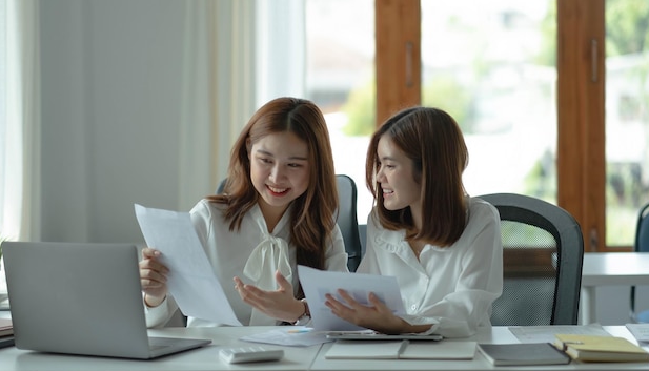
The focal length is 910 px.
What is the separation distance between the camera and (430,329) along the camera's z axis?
6.00 feet

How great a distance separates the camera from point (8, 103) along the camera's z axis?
12.8 feet

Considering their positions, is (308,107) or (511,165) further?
(511,165)

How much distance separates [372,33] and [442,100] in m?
0.49

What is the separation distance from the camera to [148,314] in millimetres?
2029

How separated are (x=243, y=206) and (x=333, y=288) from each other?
62 centimetres

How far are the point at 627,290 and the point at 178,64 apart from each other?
243cm

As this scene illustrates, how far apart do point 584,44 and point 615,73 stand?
0.74ft

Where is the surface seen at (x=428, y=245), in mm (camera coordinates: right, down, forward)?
(247, 142, 2162)

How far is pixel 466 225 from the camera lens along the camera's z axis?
6.99 feet

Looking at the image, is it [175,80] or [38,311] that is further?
[175,80]

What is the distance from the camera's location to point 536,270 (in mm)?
2218

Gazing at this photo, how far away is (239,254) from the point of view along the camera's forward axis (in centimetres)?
229

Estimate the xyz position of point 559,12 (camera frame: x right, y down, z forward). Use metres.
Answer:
(1.16, -0.86, 4.53)

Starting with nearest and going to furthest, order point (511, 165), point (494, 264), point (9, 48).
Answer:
1. point (494, 264)
2. point (9, 48)
3. point (511, 165)

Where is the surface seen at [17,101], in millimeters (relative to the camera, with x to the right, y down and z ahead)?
(-1318, -361, 3921)

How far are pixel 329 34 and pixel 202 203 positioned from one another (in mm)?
2452

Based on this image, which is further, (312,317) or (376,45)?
(376,45)

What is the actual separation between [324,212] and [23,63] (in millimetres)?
2158

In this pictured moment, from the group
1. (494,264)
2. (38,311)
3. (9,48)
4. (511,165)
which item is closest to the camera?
(38,311)

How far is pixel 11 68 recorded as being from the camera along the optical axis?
12.8ft

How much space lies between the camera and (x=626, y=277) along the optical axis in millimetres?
2822

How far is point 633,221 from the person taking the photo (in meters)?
4.62
